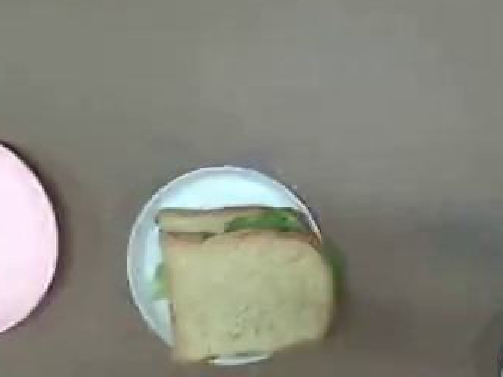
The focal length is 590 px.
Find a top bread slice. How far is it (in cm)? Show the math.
Pixel: (252, 291)
Edge pixels: (169, 298), (334, 282)
Size in the image = sqrt((334 - 169)^2 + (298 - 282)^2) = 166 px
Real size ≈ 14.1 cm
Distance from the camera = focal length * real size / size in the image = 590 * 14.1 / 166 = 50.1 cm
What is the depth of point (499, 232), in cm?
53.5
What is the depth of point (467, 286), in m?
0.543
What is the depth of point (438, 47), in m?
0.521
